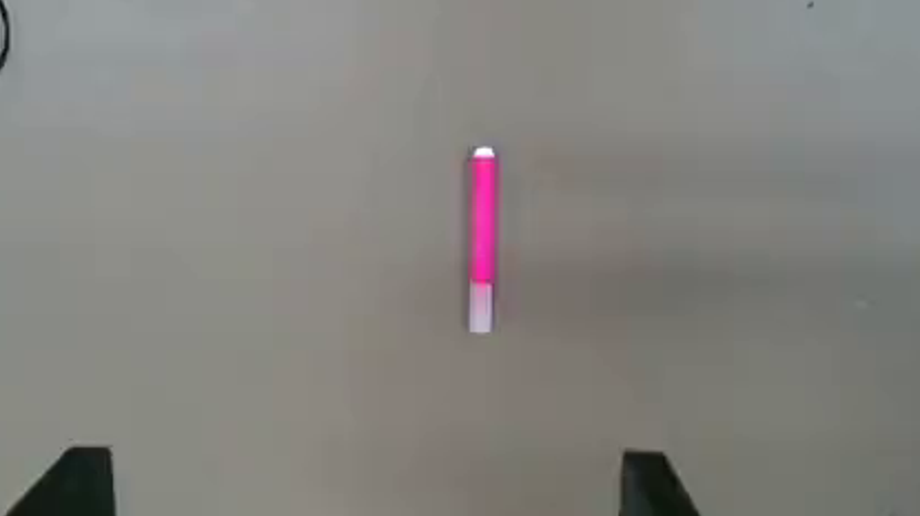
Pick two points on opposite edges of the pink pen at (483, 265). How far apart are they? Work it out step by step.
True size ≈ 13.4 cm
Endpoints: (483, 147), (483, 333)
Apparent size = 333 - 147 = 186 px
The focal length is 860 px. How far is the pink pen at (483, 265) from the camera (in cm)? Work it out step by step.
Depth = focal length * true size / apparent size = 860 * 13.4 / 186 = 62.0 cm
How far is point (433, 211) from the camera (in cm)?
61.4
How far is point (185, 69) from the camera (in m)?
0.60
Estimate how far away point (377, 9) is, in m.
0.59
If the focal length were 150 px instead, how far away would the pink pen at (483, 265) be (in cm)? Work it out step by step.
Depth = focal length * true size / apparent size = 150 * 13.4 / 186 = 10.8 cm
